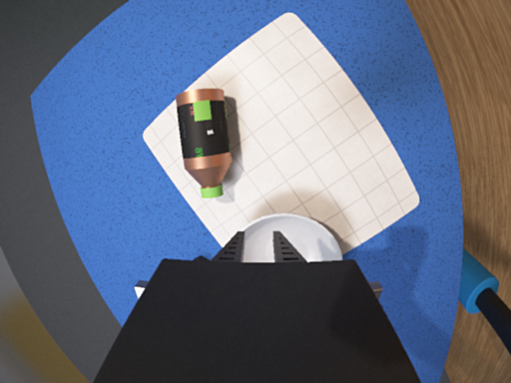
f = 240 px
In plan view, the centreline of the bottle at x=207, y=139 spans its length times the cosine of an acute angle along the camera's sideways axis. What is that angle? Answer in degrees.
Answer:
84
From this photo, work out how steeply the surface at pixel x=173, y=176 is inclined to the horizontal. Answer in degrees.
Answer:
2
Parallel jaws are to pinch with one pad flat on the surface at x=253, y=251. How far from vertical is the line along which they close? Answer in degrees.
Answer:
35
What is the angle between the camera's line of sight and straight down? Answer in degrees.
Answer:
18
